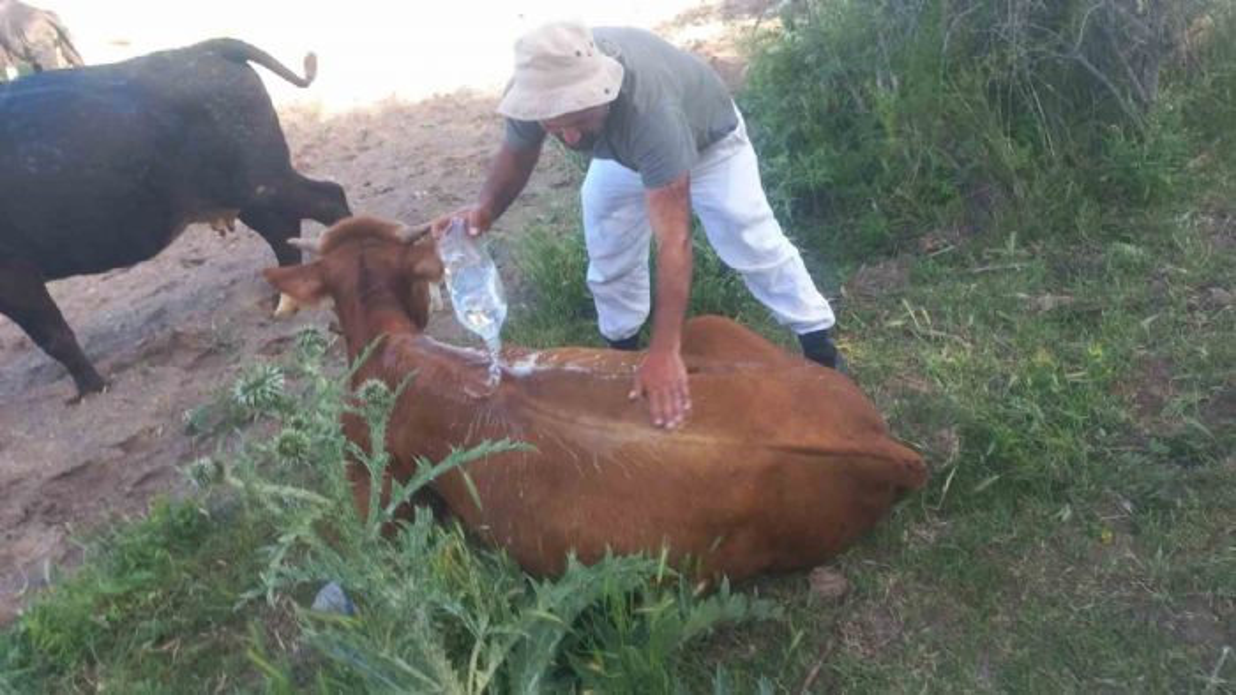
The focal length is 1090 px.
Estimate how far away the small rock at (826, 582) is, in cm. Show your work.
Endpoints: (808, 582), (848, 582)
True size ≈ 12.0 cm
Apparent size = 848 − 808 = 40 px
Distance = focal length × true size ÷ apparent size = 1090 × 12.0 ÷ 40 = 327.0 cm
